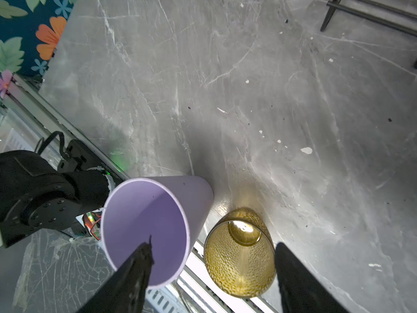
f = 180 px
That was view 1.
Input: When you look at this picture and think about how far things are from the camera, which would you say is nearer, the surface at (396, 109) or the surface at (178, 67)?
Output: the surface at (396, 109)
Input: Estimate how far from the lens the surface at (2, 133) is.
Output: approximately 0.388 m
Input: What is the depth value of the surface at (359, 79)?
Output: approximately 0.212 m
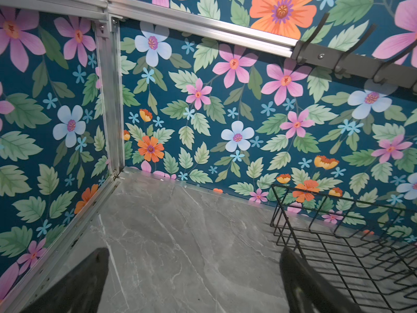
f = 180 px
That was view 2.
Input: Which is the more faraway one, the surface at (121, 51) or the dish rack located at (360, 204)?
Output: the dish rack located at (360, 204)
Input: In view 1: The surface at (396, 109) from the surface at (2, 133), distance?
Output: approximately 0.694 m
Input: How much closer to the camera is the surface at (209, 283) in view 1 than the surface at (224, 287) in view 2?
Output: 0.089 m
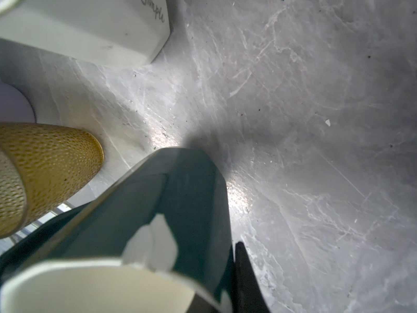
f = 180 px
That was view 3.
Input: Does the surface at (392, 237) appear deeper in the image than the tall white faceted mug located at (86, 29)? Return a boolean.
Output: true
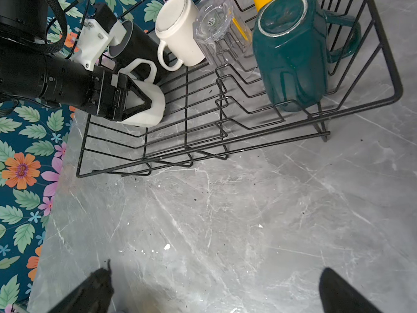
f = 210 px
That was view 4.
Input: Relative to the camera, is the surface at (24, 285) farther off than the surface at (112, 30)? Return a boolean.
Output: true
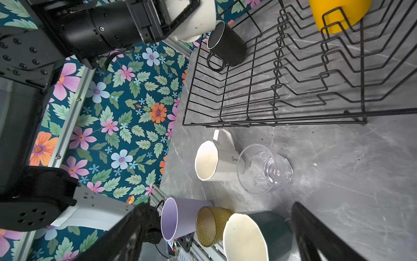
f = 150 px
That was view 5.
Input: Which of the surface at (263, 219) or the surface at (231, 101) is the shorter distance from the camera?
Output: the surface at (263, 219)
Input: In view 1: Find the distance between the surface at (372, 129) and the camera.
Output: approximately 0.210 m
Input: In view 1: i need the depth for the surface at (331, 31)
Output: approximately 0.219 m
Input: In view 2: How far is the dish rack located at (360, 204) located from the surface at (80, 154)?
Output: approximately 0.804 m
